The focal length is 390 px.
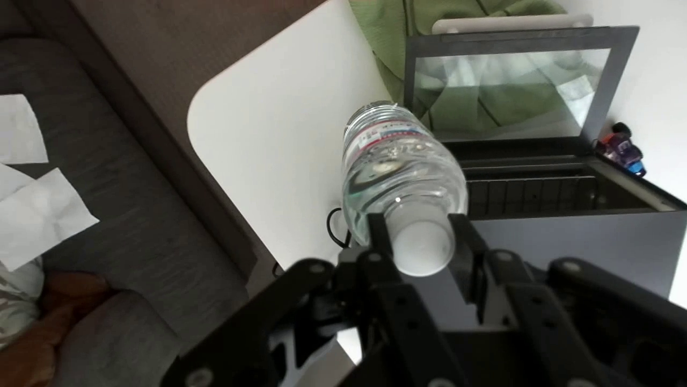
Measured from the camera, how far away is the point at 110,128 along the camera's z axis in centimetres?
98.0

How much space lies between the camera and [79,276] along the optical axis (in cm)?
105.9

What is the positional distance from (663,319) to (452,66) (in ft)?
1.49

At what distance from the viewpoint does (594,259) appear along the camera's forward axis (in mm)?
430

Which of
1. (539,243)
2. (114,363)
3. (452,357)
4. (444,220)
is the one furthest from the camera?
(114,363)

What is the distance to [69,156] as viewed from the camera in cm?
92.2

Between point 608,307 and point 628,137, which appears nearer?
point 608,307

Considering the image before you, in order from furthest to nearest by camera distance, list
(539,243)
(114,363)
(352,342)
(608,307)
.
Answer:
(114,363)
(352,342)
(539,243)
(608,307)

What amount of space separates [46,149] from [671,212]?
115.5cm

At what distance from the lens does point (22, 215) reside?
98.9cm

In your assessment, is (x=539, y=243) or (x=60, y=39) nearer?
(x=539, y=243)

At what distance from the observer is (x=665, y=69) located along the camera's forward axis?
0.57 m

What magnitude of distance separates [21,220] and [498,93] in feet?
3.75

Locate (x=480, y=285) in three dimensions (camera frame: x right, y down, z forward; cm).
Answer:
(4.5, 3.0, 13.1)

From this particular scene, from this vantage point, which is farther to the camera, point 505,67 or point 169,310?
point 169,310

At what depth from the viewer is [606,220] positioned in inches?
16.23

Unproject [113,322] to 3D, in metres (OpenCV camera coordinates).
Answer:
(-0.592, 0.322, 1.002)

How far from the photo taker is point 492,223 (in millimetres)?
409

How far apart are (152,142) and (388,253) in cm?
121.4

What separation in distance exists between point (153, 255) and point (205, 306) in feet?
0.62

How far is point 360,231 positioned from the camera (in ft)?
0.61

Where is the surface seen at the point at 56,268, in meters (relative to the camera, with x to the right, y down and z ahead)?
(-0.780, 0.194, 1.061)

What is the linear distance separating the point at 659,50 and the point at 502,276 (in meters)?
0.64
